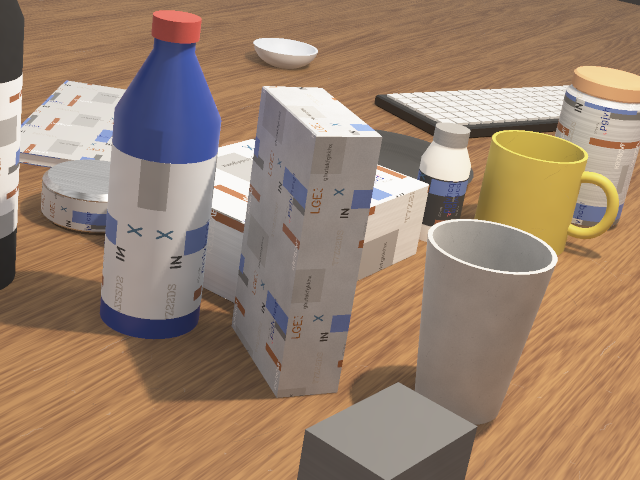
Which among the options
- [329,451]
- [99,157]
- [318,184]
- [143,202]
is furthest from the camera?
[99,157]

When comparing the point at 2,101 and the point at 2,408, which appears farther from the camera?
the point at 2,101

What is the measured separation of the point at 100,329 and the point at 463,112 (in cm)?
67.8

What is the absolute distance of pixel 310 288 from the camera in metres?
0.648

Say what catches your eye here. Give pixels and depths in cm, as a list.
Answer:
- cup (477, 312): 63.8 cm
- jar (602, 134): 98.5 cm

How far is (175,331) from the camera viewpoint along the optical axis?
0.725 metres

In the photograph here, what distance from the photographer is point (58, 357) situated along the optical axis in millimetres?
682

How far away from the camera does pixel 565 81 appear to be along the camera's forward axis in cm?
157.6

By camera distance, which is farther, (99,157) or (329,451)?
(99,157)

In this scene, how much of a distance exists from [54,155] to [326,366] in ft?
1.356

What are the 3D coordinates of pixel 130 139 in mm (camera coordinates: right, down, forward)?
(-118, -62, 669)

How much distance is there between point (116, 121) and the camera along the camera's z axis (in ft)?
2.224

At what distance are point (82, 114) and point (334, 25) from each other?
2.279 feet

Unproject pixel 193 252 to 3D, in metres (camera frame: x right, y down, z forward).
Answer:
(-0.083, 0.008, 0.708)

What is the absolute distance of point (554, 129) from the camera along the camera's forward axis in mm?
1319

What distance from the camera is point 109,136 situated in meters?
1.041

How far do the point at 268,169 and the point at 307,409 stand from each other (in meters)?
0.151

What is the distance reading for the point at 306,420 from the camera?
0.657 meters
